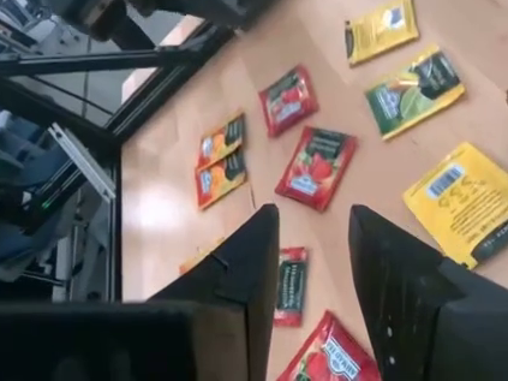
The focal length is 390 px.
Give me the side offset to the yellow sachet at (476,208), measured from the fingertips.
Right: 12.0 centimeters.
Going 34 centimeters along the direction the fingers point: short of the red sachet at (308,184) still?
No.
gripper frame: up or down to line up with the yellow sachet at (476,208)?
Down.
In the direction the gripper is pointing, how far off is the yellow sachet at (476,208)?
13.7 centimeters.
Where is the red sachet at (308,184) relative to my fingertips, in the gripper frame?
Right: 1.5 centimeters / down: 9.2 centimeters / forward: 24.0 centimeters.
